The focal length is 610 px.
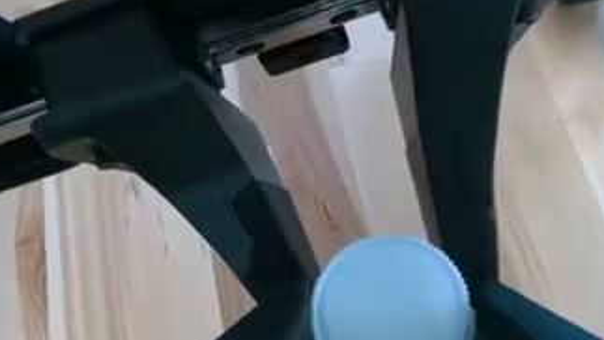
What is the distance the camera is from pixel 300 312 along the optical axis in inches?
3.53

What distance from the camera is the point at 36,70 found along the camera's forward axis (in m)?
0.113

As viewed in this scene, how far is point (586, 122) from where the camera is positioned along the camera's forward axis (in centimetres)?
36.7

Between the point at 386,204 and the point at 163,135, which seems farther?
the point at 386,204

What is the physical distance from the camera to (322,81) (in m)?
0.386

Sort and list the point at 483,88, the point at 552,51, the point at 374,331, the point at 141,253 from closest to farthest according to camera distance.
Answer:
1. the point at 374,331
2. the point at 483,88
3. the point at 141,253
4. the point at 552,51

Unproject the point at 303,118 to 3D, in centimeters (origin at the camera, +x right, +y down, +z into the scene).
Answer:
(0.2, -3.1, 37.4)

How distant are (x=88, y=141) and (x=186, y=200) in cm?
2.0

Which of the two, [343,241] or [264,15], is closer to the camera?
[264,15]

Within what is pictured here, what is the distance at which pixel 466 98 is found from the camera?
11.6 centimetres

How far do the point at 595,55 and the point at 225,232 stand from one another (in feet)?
1.162

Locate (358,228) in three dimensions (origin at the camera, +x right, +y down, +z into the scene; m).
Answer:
(0.032, 0.033, 0.341)

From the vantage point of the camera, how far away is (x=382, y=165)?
0.358m

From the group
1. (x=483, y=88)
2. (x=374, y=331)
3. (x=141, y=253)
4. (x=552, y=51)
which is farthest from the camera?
(x=552, y=51)

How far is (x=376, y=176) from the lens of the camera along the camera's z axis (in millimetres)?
355

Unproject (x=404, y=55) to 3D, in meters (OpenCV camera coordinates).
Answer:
(0.020, -0.022, 0.118)

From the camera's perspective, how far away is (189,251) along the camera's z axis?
337 mm

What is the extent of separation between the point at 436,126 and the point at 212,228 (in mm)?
47

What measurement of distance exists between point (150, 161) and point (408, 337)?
0.055 m

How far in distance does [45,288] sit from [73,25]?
0.254 metres

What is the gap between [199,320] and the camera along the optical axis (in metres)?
0.319

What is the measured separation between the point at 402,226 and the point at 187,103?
9.81 inches

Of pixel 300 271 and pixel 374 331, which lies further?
pixel 300 271
